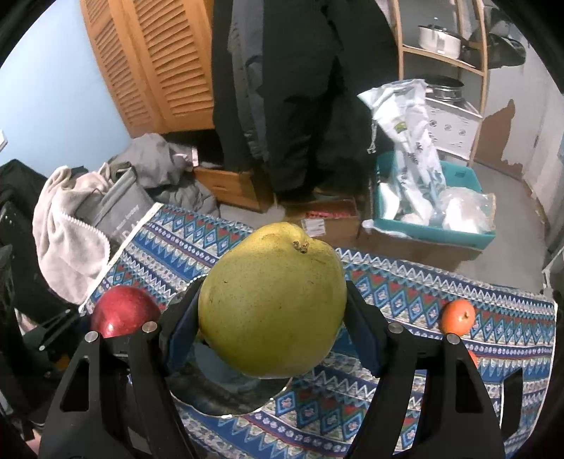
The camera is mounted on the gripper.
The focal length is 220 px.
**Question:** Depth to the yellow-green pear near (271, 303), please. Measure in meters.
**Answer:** 0.075 m

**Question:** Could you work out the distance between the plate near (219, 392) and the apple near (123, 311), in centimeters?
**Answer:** 24.6 cm

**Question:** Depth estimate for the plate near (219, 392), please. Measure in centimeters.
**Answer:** 26.5 cm

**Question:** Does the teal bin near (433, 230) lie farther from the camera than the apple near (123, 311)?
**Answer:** yep

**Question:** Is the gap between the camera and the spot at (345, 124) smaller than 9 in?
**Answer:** nope

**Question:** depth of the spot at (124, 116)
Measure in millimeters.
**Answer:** 839 mm

